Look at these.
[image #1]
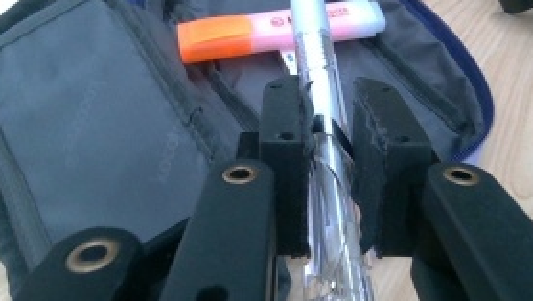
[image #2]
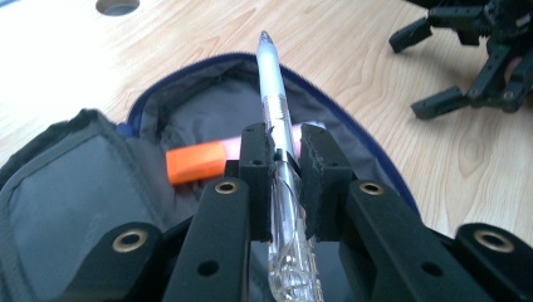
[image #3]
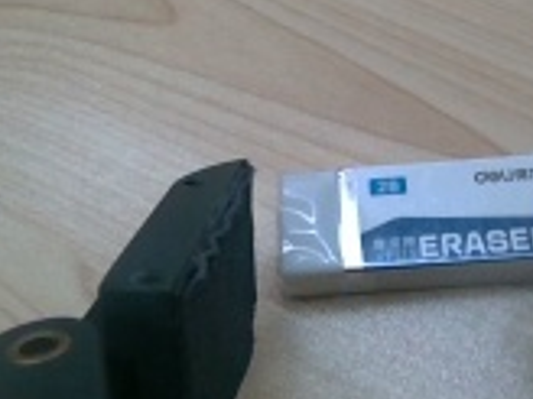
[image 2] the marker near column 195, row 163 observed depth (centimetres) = 19.0
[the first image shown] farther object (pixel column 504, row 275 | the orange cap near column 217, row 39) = orange cap near column 217, row 39
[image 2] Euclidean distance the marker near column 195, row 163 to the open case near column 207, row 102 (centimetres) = 7.2
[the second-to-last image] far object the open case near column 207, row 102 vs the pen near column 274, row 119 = open case
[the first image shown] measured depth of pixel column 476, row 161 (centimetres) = 22.6
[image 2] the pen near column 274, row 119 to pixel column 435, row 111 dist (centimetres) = 18.8
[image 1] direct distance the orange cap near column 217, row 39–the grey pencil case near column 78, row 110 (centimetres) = 8.0
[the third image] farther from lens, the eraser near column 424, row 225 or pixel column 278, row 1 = pixel column 278, row 1
